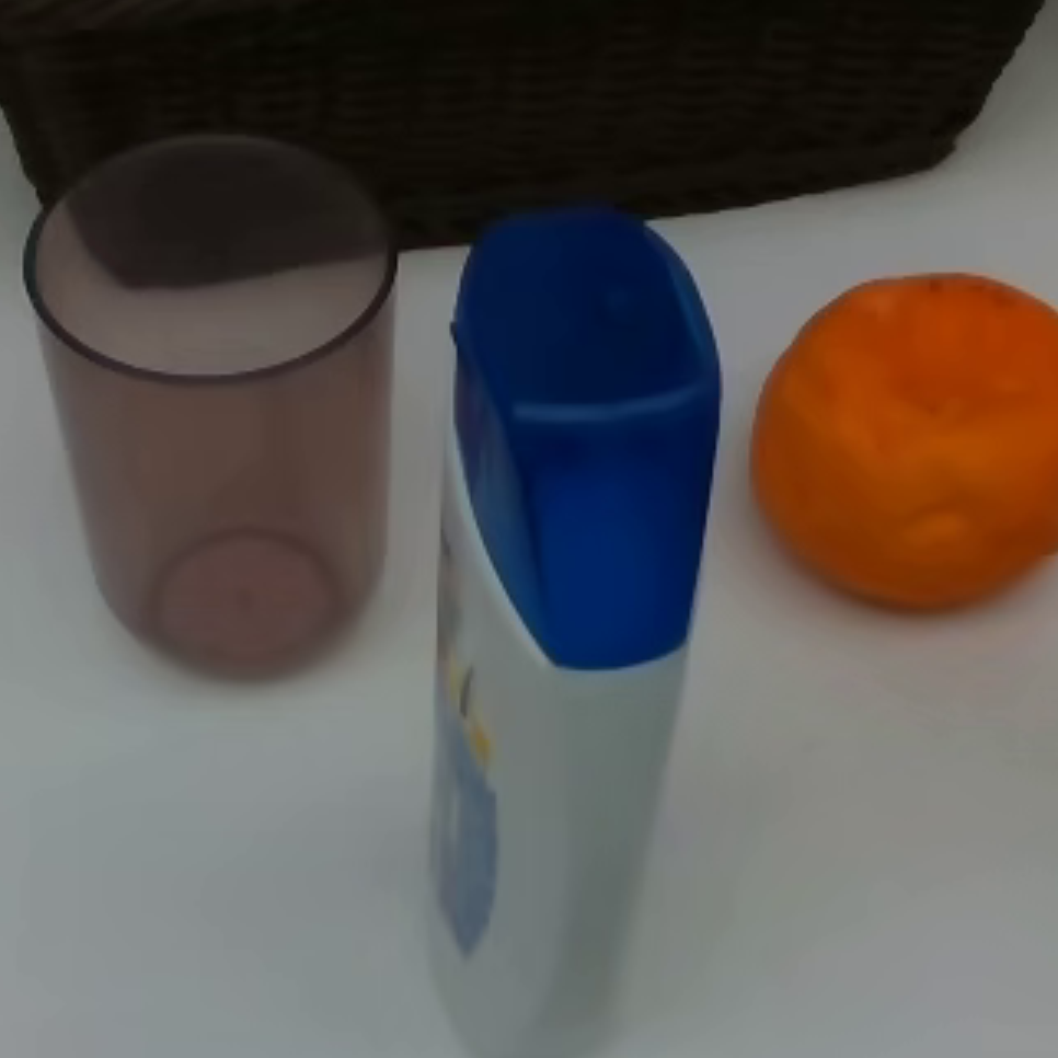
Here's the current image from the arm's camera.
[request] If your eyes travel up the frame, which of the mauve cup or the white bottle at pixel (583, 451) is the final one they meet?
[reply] The mauve cup
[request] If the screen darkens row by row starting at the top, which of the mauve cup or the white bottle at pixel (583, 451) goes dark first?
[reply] The mauve cup
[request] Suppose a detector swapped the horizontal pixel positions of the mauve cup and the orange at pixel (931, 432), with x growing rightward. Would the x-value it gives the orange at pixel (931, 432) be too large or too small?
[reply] Too small
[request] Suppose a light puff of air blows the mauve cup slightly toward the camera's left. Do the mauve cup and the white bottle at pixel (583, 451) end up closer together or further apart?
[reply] Further apart
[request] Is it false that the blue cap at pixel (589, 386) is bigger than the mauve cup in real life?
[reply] Yes
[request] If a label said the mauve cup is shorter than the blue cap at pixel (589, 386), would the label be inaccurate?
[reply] Yes
